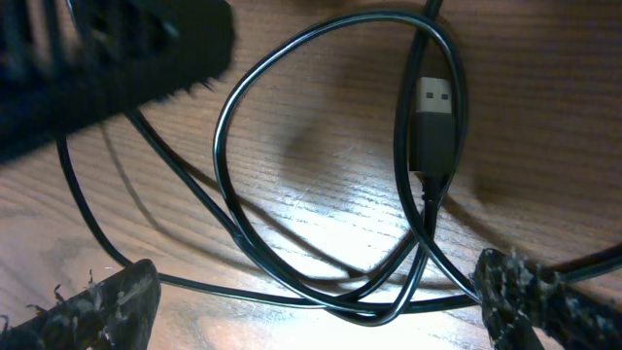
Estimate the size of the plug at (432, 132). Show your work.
Real size ≈ 3.4 cm
Opposite edges: (432, 78), (432, 175)
Size in the image = 175 - 78 = 97 px
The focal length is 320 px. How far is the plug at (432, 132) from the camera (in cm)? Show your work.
Distance = focal length × real size / size in the image = 320 × 3.4 / 97 = 11.2 cm
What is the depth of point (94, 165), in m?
0.185
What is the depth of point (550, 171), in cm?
10.8
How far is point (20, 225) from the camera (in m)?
0.222
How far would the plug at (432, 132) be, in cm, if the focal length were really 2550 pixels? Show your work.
Distance = focal length × real size / size in the image = 2550 × 3.4 / 97 = 89.4 cm
